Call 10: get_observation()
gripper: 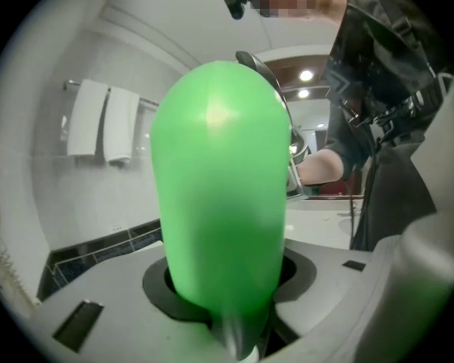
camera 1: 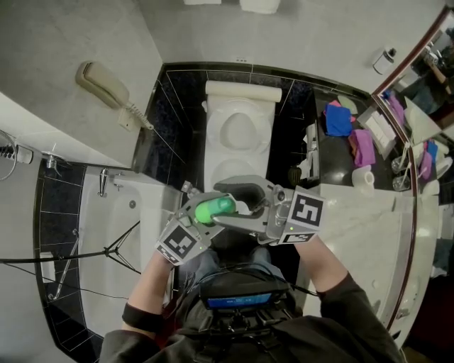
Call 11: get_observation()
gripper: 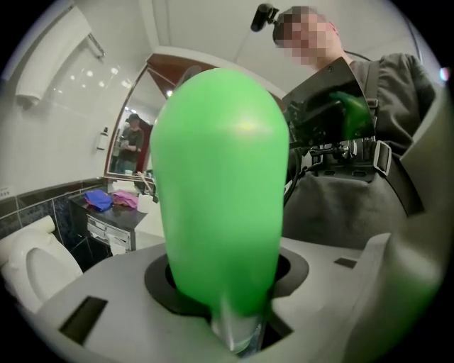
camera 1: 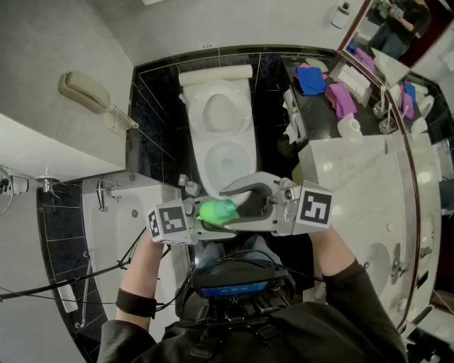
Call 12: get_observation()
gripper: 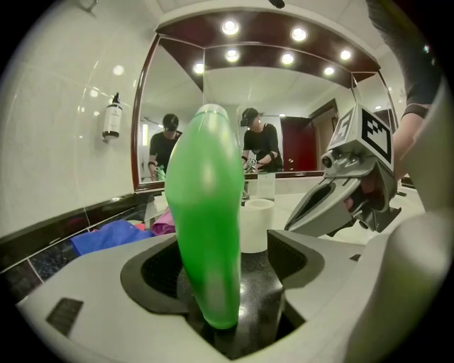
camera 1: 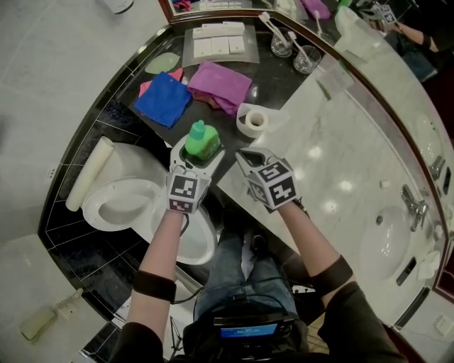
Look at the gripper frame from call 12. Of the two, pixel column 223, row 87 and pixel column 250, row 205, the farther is pixel column 223, row 87.
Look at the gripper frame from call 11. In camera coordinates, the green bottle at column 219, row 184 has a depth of 0.04 m.
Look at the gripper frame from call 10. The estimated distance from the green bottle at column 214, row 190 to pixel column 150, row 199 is 0.76 m.
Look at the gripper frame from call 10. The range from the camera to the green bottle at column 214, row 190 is 0.05 m.
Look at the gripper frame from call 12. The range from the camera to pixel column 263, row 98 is 1.67 m.
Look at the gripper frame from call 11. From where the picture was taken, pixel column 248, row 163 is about 0.04 m away.
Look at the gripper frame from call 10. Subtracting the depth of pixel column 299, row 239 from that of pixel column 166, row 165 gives -0.48 m.
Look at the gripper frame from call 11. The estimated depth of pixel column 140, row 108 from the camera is 1.64 m.
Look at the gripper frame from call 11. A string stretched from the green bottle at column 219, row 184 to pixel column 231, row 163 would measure 0.01 m.
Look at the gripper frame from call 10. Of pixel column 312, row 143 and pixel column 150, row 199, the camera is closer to pixel column 150, row 199.
